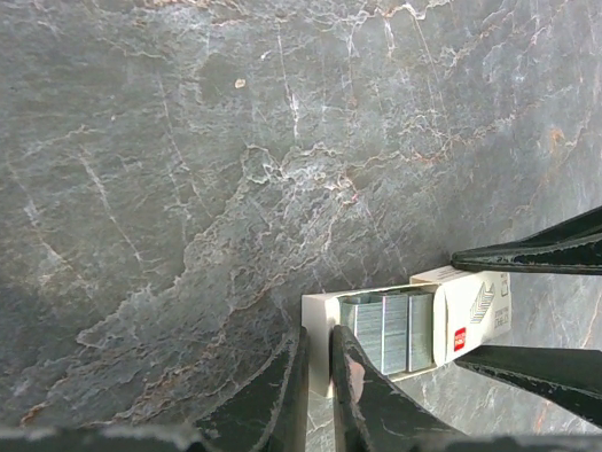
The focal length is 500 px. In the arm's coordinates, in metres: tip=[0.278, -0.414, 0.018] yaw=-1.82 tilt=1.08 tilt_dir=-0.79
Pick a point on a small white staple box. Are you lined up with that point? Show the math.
Small white staple box: pixel (470, 295)
Going straight down, the gripper lands at: (302, 336)
Error right in the picture: about 0.069 m
Error up in the picture: about 0.009 m
Picture right, in the arm's axes = (cos(yaw), sin(yaw)) = (cos(-1.82), sin(-1.82)) = (-0.247, -0.969)
Picture up, in the arm's axes = (-sin(yaw), cos(yaw)) = (0.969, -0.247)
Move = error right * picture right + error up * picture up = 0.069 * (-0.247, -0.969) + 0.009 * (0.969, -0.247) = (-0.008, -0.069) m
Target = tip + move = (0.278, -0.414) + (-0.008, -0.069) = (0.270, -0.483) m
Length of the move = sqrt((-0.008)^2 + (-0.069)^2) = 0.069 m
Lined up (within 0.02 m)? 0.069 >= 0.02, so no
